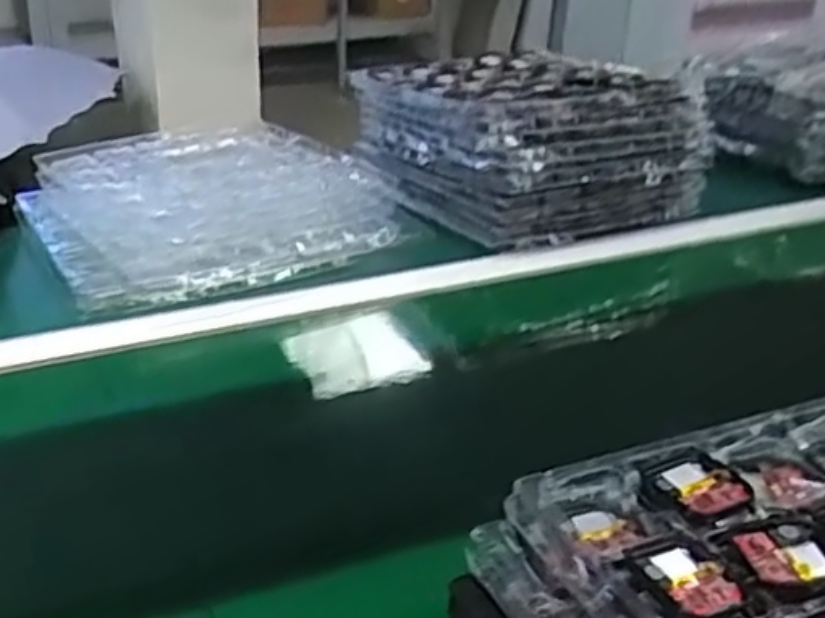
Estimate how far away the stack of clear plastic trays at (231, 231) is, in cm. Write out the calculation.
Edges: (41, 243), (383, 180)
Real size ≈ 34.7 cm
Size in the image = √((383 - 41)² + (243 - 180)²) = 348 px
Focal length ≈ 960 px
Depth = focal length · real size / size in the image = 960 · 34.7 / 348 = 95.7 cm
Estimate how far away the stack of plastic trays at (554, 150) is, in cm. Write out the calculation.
Edges: (361, 155), (708, 116)
Real size ≈ 38.2 cm
Size in the image = √((708 - 361)² + (155 - 116)²) = 349 px
Depth = focal length · real size / size in the image = 960 · 38.2 / 349 = 105.1 cm
